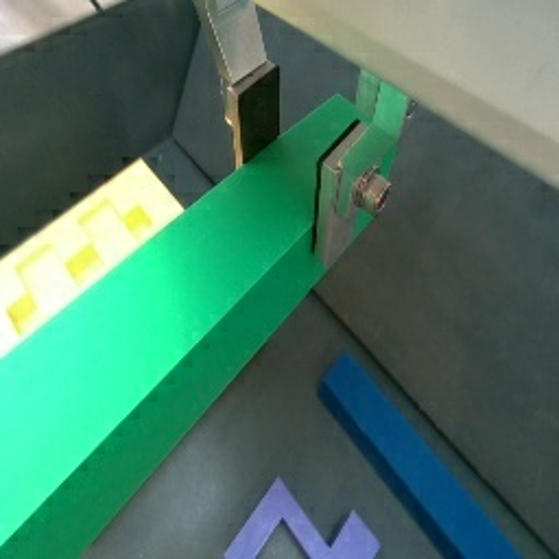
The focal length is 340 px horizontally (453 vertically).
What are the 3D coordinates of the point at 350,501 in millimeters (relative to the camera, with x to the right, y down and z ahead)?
(76, 165, 335)

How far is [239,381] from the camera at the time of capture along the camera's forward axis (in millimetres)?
379

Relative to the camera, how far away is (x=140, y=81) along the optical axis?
0.466 meters

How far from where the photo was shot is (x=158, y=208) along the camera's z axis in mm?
406

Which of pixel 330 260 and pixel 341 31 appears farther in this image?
pixel 330 260

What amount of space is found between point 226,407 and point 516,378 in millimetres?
290

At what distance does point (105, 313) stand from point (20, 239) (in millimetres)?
419

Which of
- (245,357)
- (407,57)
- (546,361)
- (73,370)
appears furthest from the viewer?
(546,361)

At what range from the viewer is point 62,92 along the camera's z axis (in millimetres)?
402

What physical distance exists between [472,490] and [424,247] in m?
0.193

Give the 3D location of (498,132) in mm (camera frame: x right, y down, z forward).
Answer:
(39, -19, 58)

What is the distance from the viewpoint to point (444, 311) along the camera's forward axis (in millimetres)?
353

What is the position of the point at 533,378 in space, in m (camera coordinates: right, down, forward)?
(0.246, 0.071, 0.318)

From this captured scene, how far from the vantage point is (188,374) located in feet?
0.387

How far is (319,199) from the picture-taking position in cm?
13.3

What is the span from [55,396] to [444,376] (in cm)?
35.8

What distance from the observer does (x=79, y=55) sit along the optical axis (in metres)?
0.400

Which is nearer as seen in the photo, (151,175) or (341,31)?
(341,31)

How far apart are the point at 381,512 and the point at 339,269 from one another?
0.197 meters

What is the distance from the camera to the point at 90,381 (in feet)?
0.344

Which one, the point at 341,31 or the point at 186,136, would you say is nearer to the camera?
the point at 341,31

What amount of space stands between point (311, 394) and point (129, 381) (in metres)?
0.295

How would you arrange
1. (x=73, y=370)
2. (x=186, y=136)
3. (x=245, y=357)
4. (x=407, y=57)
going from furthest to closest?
(x=186, y=136) > (x=245, y=357) > (x=73, y=370) > (x=407, y=57)
